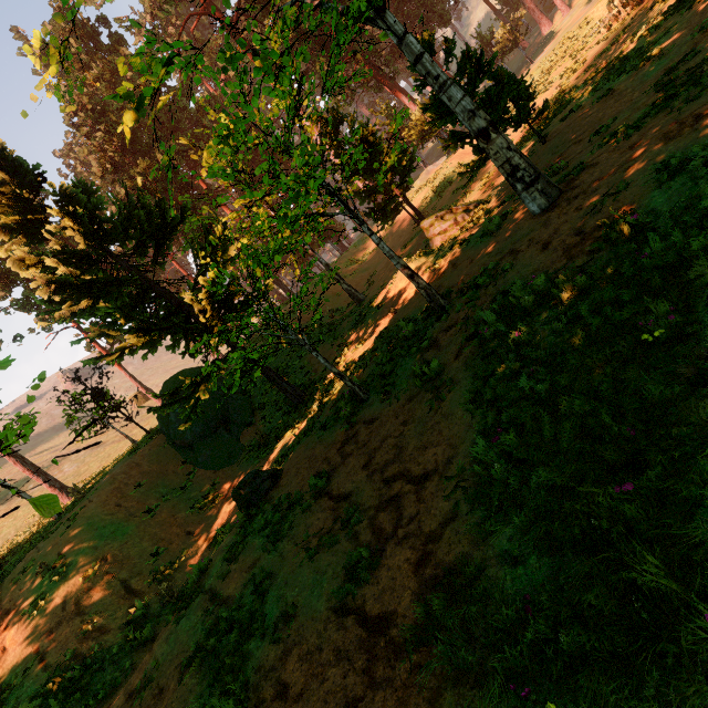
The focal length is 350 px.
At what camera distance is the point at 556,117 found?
16.0m

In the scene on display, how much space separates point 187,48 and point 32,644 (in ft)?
52.8

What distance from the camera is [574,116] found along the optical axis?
45.9ft

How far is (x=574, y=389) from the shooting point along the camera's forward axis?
4316 mm

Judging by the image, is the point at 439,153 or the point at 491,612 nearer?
the point at 491,612

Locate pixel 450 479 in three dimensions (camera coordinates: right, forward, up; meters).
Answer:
(1.39, 5.07, -1.80)

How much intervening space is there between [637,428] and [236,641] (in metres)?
6.55

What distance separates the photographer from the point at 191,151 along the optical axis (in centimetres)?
3769

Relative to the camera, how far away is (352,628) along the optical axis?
14.5 ft

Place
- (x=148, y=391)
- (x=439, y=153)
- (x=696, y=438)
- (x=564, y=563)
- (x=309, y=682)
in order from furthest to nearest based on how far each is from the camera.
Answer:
(x=439, y=153)
(x=148, y=391)
(x=309, y=682)
(x=564, y=563)
(x=696, y=438)

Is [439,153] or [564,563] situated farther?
[439,153]

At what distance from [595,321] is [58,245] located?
1511 centimetres

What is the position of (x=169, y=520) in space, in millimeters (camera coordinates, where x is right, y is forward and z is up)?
(-7146, 13734, -6459)

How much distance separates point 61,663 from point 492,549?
1216 centimetres

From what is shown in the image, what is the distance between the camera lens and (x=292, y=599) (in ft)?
18.9

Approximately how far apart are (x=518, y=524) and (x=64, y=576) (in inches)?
584

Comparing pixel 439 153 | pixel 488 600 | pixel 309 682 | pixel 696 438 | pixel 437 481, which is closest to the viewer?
pixel 696 438

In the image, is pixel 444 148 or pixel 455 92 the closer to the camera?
pixel 455 92

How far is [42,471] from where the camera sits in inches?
950

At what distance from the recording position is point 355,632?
4344 millimetres

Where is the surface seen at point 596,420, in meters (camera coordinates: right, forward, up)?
(2.50, 3.64, -0.69)

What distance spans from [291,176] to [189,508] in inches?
528

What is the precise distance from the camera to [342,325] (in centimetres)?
1866
